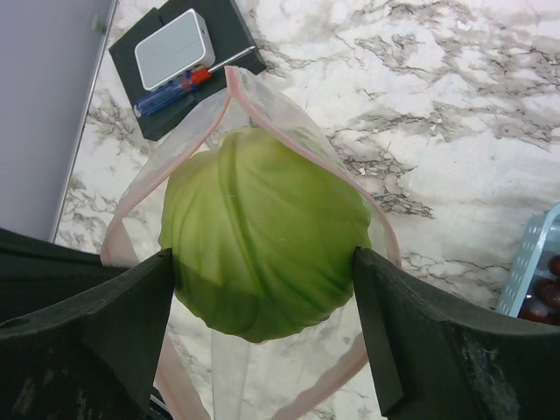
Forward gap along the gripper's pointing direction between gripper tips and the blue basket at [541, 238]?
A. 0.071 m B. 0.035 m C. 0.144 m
A

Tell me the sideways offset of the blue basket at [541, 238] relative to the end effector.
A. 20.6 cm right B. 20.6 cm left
A

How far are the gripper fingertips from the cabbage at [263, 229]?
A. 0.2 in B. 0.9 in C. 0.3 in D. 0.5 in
B

